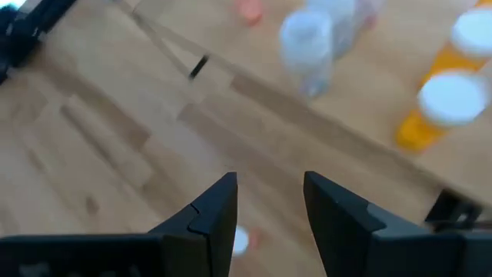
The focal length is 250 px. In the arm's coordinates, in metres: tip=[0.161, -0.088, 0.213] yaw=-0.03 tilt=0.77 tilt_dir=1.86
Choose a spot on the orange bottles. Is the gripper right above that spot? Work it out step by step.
Orange bottles: pixel (438, 108)
Where the gripper would land: (311, 215)
Offset right in the image ≈ 0.074 m
Offset up in the image ≈ 0.031 m
Image right, in the arm's axes = (cos(yaw), sin(yaw)) = (cos(-0.03), sin(-0.03)) = (1.000, -0.030)
Image up, in the arm's axes = (-sin(yaw), cos(yaw)) = (0.030, 1.000)
Move = offset right × image right + offset up × image up = 0.074 × (1.000, -0.030) + 0.031 × (0.030, 1.000) = (0.075, 0.029) m
Target = tip + move = (0.161, -0.088) + (0.075, 0.029) = (0.236, -0.059) m
Distance to move = √(0.075² + 0.029²) = 0.080 m
Lined up (within 0.02 m)? 0.080 ≥ 0.02, so no
